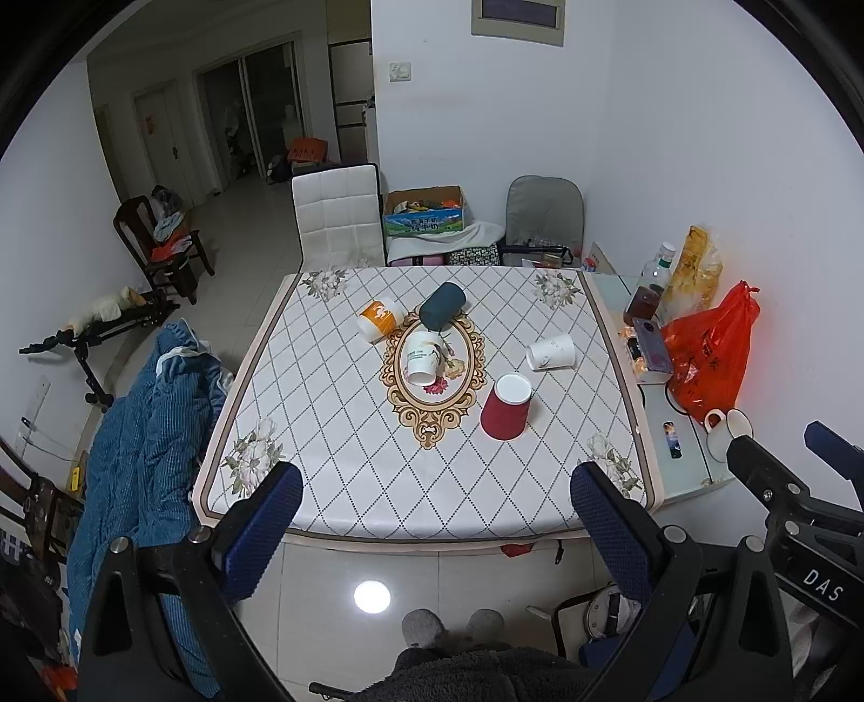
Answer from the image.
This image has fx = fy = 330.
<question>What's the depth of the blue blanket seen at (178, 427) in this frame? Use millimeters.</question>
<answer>834 mm</answer>
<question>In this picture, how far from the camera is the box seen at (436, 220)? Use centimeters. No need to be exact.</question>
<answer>130 cm</answer>
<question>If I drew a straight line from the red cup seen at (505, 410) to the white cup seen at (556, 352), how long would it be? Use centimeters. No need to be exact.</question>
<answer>20 cm</answer>
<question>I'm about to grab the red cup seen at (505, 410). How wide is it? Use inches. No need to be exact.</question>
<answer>3 in</answer>
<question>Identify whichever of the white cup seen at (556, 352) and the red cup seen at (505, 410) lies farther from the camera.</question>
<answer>the white cup</answer>
